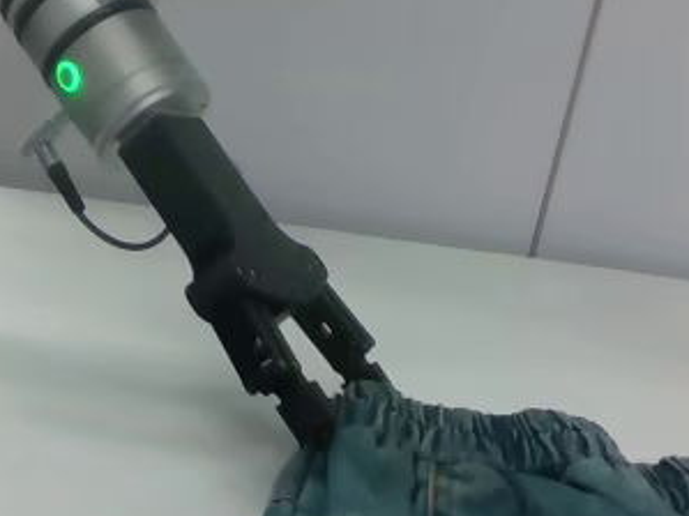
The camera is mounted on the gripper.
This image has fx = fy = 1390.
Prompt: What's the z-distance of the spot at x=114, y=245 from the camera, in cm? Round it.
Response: approx. 78 cm

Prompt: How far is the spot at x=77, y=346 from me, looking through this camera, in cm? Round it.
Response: approx. 65 cm

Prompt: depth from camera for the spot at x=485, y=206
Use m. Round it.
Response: approx. 0.92 m

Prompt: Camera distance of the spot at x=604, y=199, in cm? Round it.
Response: approx. 93 cm

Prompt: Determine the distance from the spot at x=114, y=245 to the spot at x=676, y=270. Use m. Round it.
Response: approx. 0.40 m

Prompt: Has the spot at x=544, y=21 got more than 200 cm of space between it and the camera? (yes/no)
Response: no

